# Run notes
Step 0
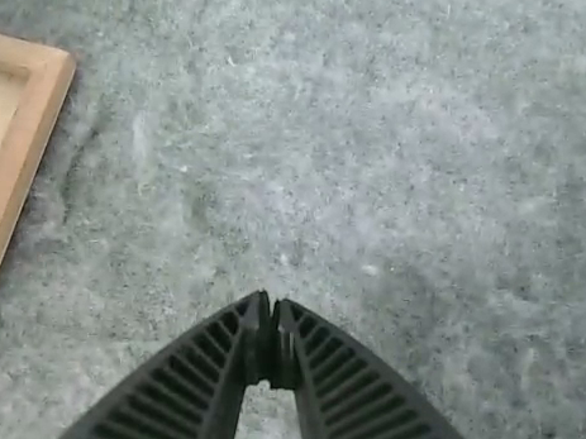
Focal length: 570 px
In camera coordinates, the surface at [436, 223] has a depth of 0.196 m.
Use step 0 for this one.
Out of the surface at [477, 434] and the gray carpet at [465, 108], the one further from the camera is the gray carpet at [465, 108].
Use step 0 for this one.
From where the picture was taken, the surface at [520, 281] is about 0.189 m away.
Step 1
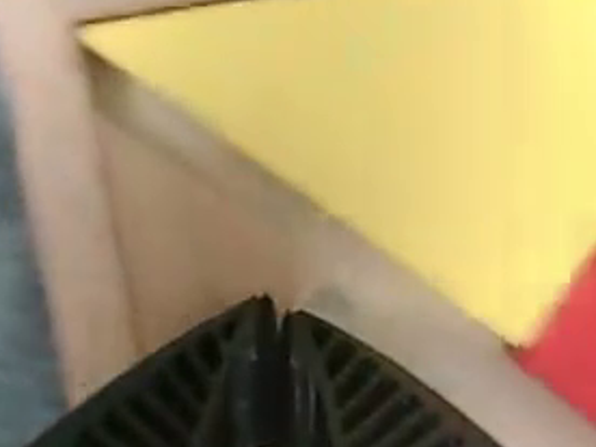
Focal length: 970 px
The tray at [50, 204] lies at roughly 0.128 m from the camera.
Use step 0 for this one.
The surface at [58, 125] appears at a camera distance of 0.206 m.
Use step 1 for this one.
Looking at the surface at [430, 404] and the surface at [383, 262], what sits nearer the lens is the surface at [430, 404].
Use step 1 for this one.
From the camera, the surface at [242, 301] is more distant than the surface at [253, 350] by 0.021 m.
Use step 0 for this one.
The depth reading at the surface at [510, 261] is 0.191 m.
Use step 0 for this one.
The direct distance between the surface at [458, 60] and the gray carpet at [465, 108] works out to 0.020 m.
